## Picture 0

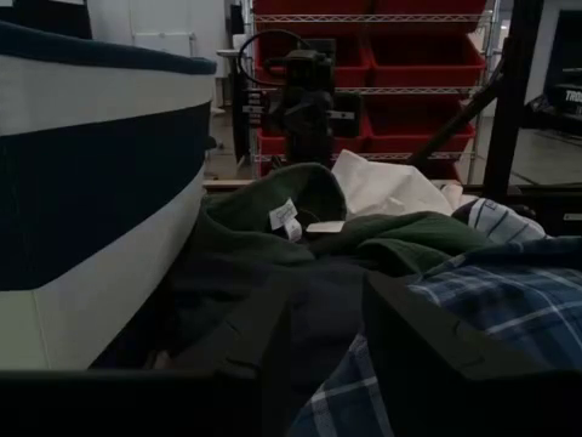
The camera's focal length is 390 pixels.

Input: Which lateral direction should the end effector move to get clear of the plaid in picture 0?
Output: left
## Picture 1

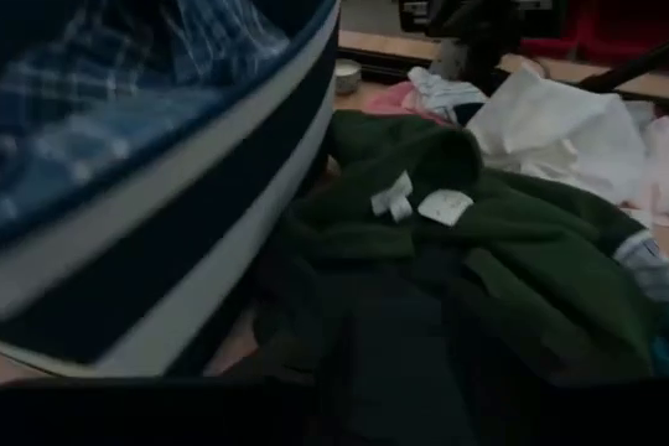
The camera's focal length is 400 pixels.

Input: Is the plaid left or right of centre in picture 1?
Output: right
